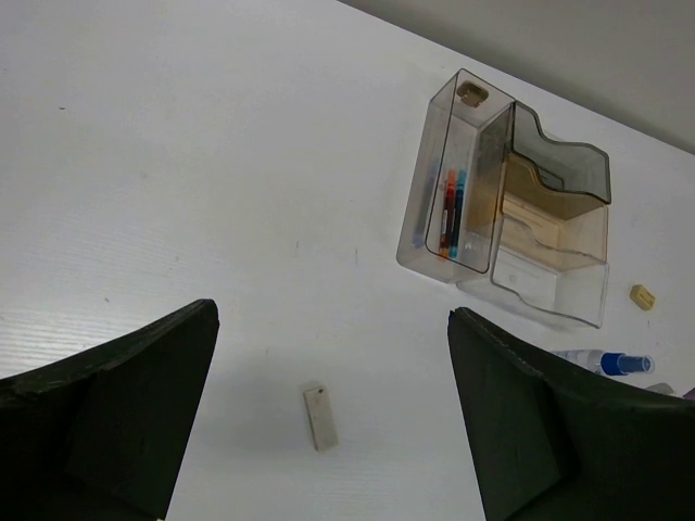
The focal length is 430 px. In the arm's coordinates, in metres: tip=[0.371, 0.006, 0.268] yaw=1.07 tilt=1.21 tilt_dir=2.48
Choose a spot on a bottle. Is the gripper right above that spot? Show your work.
Bottle: at (609, 364)
Spot straight below the gripper: (227, 360)
Gap right in the picture ≈ 0.353 m
Gap up in the picture ≈ 0.001 m
Picture right, in the arm's axes = (cos(yaw), sin(yaw)) = (cos(1.07), sin(1.07)) = (0.480, 0.877)
Picture up, in the arm's axes = (-sin(yaw), cos(yaw)) = (-0.877, 0.480)
Move = gap right * picture right + gap up * picture up = 0.353 * (0.480, 0.877) + 0.001 * (-0.877, 0.480) = (0.169, 0.310) m
New position = tip + move = (0.371, 0.006) + (0.169, 0.310) = (0.540, 0.316) m
Length of the move = sqrt(0.169^2 + 0.310^2) = 0.353 m
Lined up (within 0.02 m)? 0.353 >= 0.02, so no
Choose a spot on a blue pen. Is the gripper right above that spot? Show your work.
Blue pen: at (462, 173)
Spot straight below the gripper: (227, 360)
Gap right in the picture ≈ 0.259 m
Gap up in the picture ≈ 0.233 m
Picture right, in the arm's axes = (cos(yaw), sin(yaw)) = (cos(1.07), sin(1.07)) = (0.480, 0.877)
Picture up, in the arm's axes = (-sin(yaw), cos(yaw)) = (-0.877, 0.480)
Move = gap right * picture right + gap up * picture up = 0.259 * (0.480, 0.877) + 0.233 * (-0.877, 0.480) = (-0.080, 0.339) m
New position = tip + move = (0.371, 0.006) + (-0.080, 0.339) = (0.291, 0.345) m
Length of the move = sqrt((-0.080)^2 + 0.339^2) = 0.348 m
Lined up (within 0.02 m)? 0.348 >= 0.02, so no
